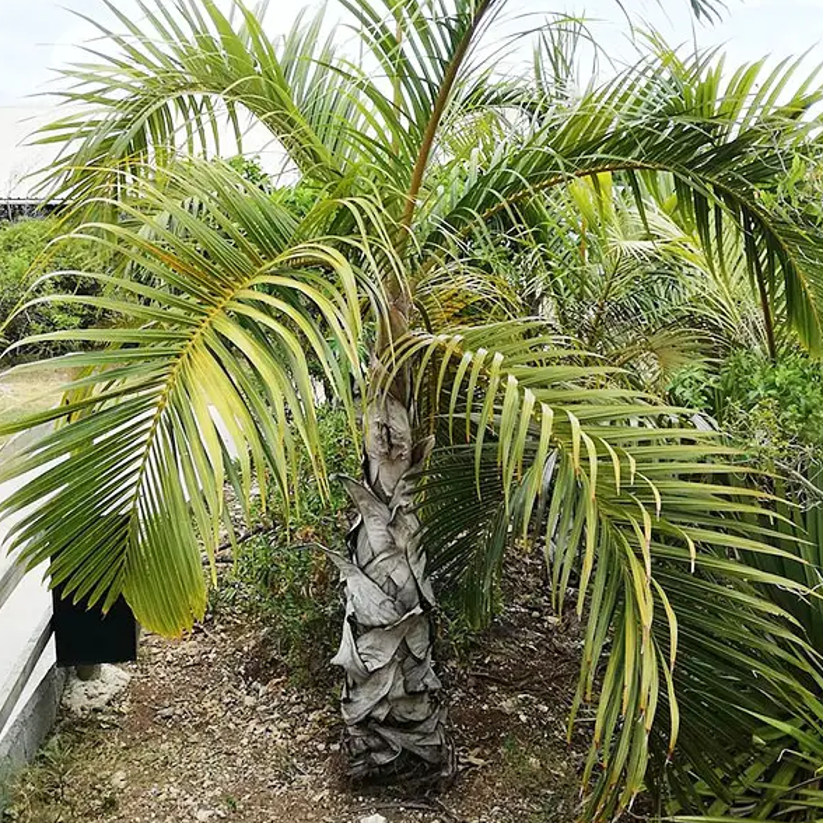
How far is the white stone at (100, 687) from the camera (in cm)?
275.8
